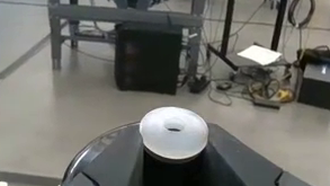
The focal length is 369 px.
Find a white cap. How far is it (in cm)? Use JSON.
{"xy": [174, 133], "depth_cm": 9.8}
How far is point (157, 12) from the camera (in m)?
2.832
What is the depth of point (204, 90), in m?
2.908
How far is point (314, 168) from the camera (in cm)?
209.0
